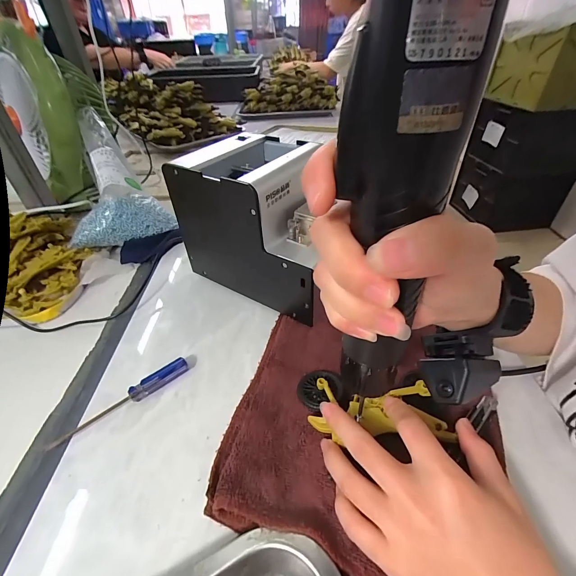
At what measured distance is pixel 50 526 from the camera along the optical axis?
0.21m

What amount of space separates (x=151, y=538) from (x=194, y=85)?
0.92 meters

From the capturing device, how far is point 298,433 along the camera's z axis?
0.798ft

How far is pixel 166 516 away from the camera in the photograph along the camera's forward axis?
0.21 metres

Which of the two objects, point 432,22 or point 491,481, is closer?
point 432,22

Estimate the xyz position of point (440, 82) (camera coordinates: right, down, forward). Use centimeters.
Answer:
(4.3, -5.8, 8.8)

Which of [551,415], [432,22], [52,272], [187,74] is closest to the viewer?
[432,22]

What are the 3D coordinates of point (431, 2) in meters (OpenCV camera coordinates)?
(0.036, -0.073, 0.079)

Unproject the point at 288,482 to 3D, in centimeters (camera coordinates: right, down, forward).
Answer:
(0.0, 13.4, 21.5)

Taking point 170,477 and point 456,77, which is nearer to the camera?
point 456,77

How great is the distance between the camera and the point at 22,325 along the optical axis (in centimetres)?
34.1

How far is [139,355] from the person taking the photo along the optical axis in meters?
0.31

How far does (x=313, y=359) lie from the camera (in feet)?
0.98

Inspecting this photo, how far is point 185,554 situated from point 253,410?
9.5 centimetres

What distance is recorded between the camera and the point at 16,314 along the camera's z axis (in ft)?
1.11

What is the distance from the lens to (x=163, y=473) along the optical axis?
233 mm

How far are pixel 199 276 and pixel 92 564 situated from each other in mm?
276

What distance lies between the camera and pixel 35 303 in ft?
1.16

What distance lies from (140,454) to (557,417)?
33.8cm

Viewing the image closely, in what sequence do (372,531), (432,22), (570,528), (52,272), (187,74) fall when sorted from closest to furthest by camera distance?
(432,22)
(372,531)
(570,528)
(52,272)
(187,74)

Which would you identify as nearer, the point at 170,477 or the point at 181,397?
the point at 170,477

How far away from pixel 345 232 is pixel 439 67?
0.06m

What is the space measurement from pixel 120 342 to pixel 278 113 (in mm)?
928
